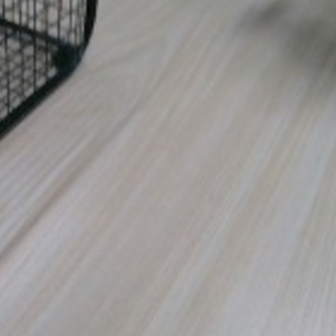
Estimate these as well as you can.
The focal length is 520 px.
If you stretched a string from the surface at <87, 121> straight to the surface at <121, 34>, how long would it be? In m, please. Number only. 0.11
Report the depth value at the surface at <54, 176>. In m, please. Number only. 0.27
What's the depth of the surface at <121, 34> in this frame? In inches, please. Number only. 15
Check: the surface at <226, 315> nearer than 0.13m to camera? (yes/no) No
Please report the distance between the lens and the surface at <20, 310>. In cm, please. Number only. 21
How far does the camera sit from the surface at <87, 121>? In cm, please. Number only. 31
